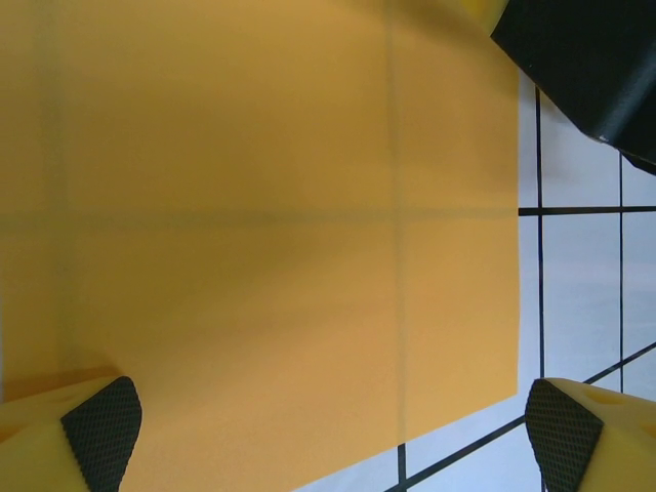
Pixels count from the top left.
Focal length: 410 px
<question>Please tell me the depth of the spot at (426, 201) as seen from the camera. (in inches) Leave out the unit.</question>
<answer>6.0</answer>
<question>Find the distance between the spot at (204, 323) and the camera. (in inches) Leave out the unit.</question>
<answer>4.2</answer>
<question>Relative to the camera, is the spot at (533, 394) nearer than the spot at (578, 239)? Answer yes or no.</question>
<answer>yes</answer>
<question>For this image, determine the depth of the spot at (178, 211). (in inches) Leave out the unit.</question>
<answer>4.0</answer>
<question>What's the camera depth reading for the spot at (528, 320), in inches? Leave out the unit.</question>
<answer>7.7</answer>
